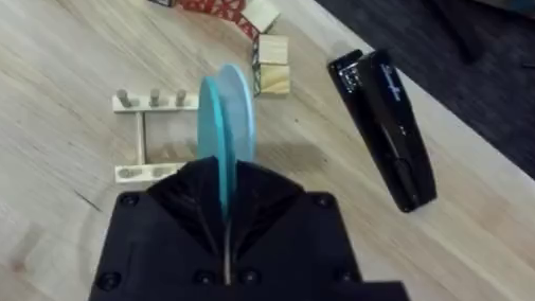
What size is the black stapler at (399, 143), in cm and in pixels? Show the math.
True span ≈ 17.6 cm
Endpoints: (352, 51), (429, 201)
Span in pixels = √((429 − 352)² + (201 − 51)²) = 169 px
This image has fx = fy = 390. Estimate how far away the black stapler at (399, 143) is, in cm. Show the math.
Depth = focal length × true span ÷ span in pixels = 390 × 17.6 ÷ 169 = 40.6 cm
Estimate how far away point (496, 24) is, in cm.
148.7
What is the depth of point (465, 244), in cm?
44.0
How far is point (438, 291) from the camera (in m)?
0.430
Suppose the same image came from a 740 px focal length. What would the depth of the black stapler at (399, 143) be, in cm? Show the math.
Depth = focal length × true span ÷ span in pixels = 740 × 17.6 ÷ 169 = 77.1 cm
